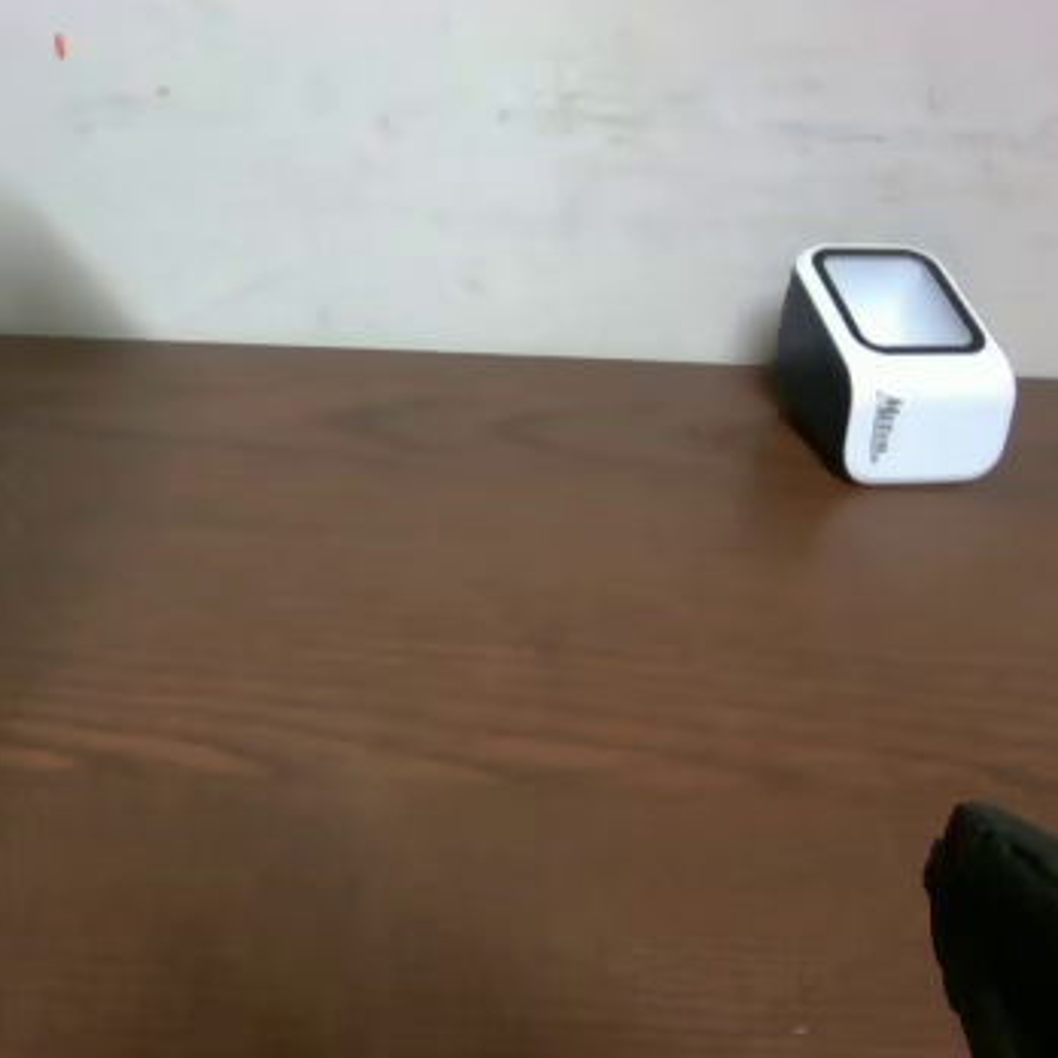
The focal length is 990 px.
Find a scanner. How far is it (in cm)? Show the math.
Location: (898, 360)
Endpoints: (773, 366), (1010, 366)
Apparent size = 1010 - 773 = 237 px
Real size ≈ 11.7 cm
Distance = focal length * real size / apparent size = 990 * 11.7 / 237 = 48.9 cm
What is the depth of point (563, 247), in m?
0.57
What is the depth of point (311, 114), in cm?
53.5
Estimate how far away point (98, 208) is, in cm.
56.4
